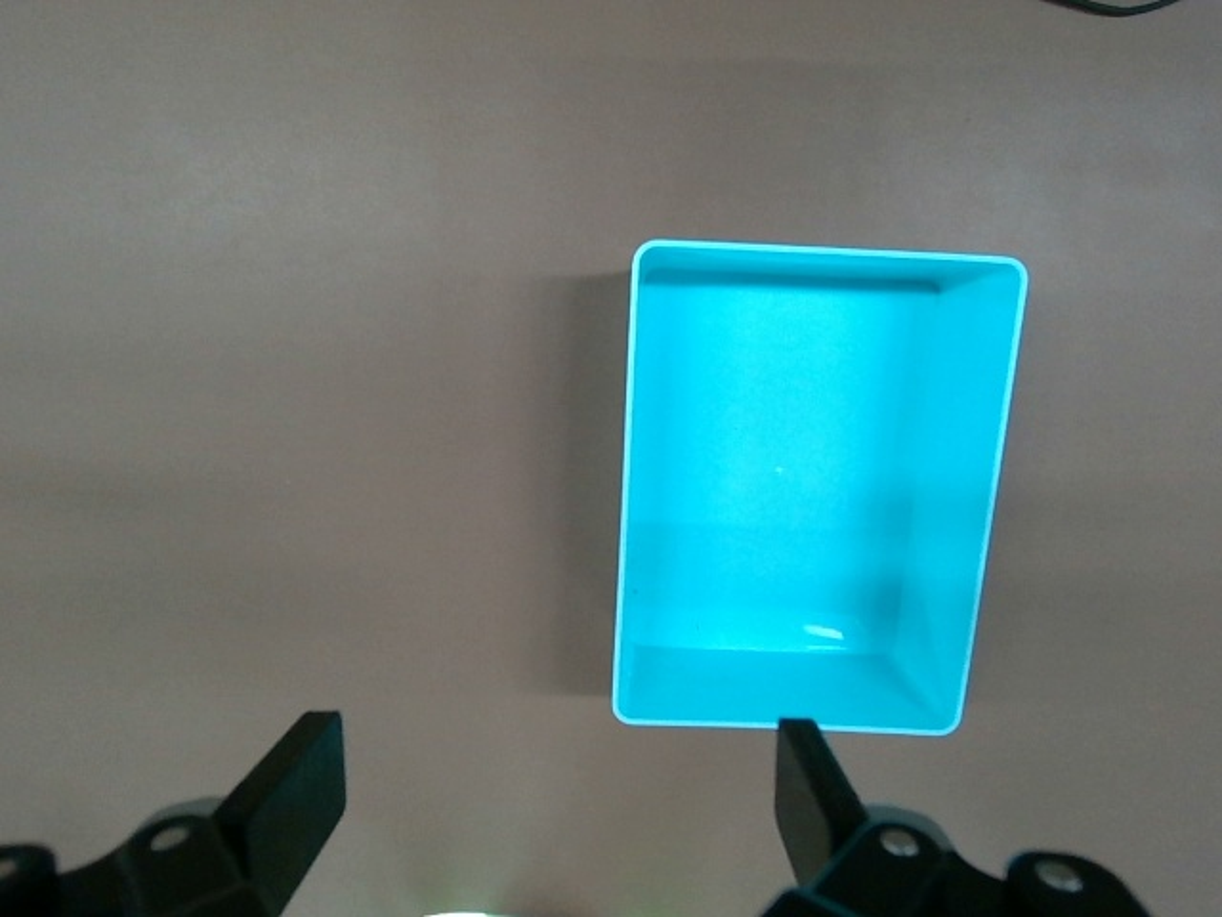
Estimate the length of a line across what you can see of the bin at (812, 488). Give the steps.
Real span ≈ 26.4 cm
Edges: (623, 481), (995, 498)
Span in pixels = √((995 − 623)² + (498 − 481)²) = 372 px
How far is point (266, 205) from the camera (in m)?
0.55
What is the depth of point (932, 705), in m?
0.54
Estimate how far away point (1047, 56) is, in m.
0.53
